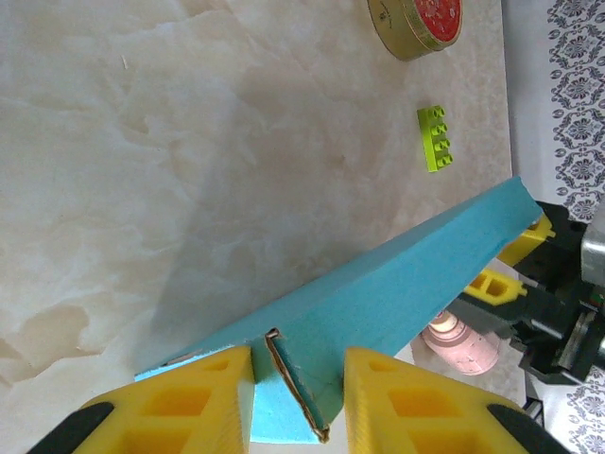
- How far is the green toy brick at (435, 138) from me, looking through this camera in mm? Roughly is fine. Reply in plain English.
- Close to 374 mm.
- How far is the spot at (320, 398) from me, looking through this camera in mm? Roughly is fine. Reply in plain English.
- Close to 90 mm.
- How far is the spot at (342, 177) from me, looking through this camera in mm? Roughly is fine. Reply in plain English.
- Close to 292 mm.
- How far is the spot at (445, 353) from me, looking through this camera in mm? Roughly is fine. Reply in plain English.
- Close to 344 mm.
- How far is the spot at (354, 386) from me, looking through this camera in mm? Roughly is fine. Reply in plain English.
- Close to 77 mm.
- How far is the spot at (266, 27) from me, looking through this camera in mm? Roughly is fine. Reply in plain English.
- Close to 245 mm.
- Depth-wise, which is further back, the spot at (281, 173) or the spot at (524, 181)? Reply in plain English.
- That's the spot at (524, 181).
- Based on this photo, what's the distance between the spot at (342, 177) and the green toy brick at (435, 138) in mm? Roughly is fine. Reply in plain English.
- 142 mm
